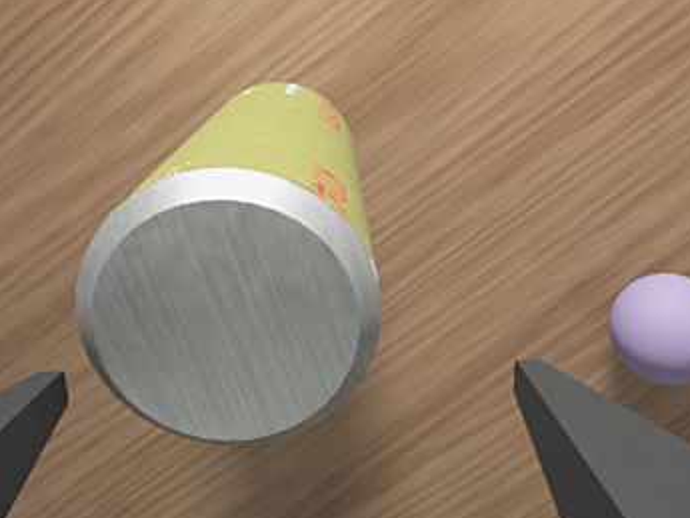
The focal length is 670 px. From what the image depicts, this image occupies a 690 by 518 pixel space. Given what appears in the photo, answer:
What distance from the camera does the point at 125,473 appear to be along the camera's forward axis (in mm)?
286

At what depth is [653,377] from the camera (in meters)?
0.238

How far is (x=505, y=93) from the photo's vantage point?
23.2 cm

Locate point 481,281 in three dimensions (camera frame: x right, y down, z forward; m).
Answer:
(0.053, 0.008, 0.258)

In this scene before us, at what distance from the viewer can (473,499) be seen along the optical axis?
0.295 m

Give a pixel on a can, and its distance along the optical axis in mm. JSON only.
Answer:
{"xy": [239, 277], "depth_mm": 111}

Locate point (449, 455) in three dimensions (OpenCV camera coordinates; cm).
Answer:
(4.4, 8.2, 28.7)

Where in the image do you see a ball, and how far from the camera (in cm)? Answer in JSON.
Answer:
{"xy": [669, 329], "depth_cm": 22.7}

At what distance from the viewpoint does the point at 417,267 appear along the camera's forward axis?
0.256 meters

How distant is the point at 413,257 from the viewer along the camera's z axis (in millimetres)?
254

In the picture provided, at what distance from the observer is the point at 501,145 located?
23.9 cm

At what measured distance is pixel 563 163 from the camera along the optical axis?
0.242 m
